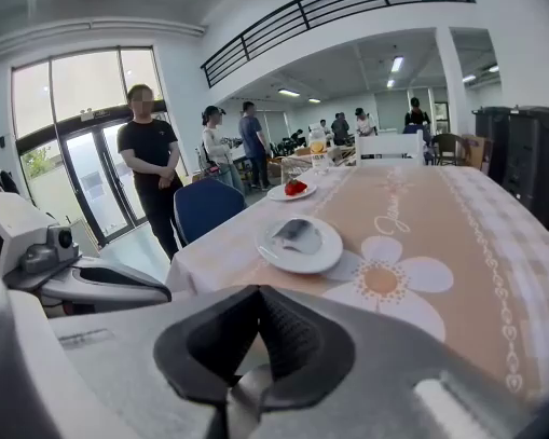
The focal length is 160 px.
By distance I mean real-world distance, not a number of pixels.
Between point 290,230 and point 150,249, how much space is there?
8.876 feet

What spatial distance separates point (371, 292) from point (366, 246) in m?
0.08

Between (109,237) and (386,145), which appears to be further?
(109,237)

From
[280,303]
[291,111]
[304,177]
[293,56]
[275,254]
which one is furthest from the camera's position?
[291,111]

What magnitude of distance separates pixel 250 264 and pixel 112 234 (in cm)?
406.9

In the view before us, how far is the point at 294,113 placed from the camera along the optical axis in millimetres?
5106

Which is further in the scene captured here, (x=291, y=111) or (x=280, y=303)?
(x=291, y=111)

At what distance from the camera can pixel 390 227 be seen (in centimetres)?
25.3

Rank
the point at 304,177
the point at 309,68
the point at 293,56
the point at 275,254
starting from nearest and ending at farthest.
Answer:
the point at 275,254 → the point at 304,177 → the point at 293,56 → the point at 309,68

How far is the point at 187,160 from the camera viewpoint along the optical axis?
3403 millimetres

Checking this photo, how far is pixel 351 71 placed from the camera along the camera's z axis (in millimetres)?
2888

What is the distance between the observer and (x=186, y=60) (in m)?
2.69

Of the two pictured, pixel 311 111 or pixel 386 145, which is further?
pixel 311 111

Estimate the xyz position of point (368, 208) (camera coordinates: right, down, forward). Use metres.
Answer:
(0.197, -0.019, 0.321)

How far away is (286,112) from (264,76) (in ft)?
8.56

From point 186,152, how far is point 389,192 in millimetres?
4105

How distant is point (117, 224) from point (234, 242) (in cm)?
398.2

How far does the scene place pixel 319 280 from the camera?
7.80 inches

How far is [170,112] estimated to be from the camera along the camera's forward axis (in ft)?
9.43

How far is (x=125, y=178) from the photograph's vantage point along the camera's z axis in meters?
2.59

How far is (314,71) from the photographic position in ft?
9.49

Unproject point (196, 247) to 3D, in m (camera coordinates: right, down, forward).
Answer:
(-0.162, 0.062, 0.320)

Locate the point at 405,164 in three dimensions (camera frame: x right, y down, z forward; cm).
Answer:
(51.8, -20.1, 53.4)
